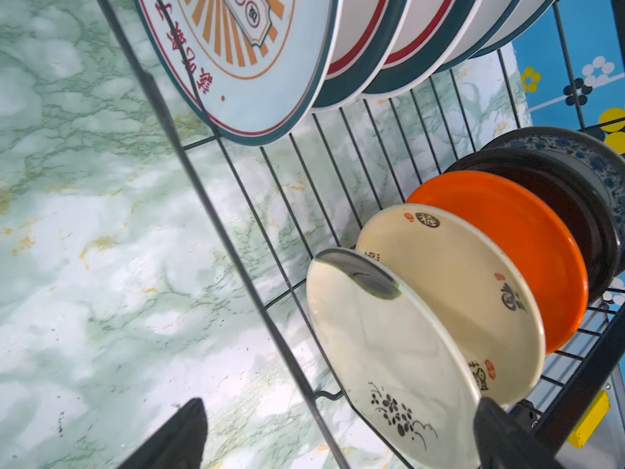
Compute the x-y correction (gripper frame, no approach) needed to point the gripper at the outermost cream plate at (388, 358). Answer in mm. right: 34 millimetres, then down: 61 millimetres
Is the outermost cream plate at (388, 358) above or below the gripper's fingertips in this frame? above
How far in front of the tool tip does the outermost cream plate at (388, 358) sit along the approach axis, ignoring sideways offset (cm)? roughly 8.0 centimetres
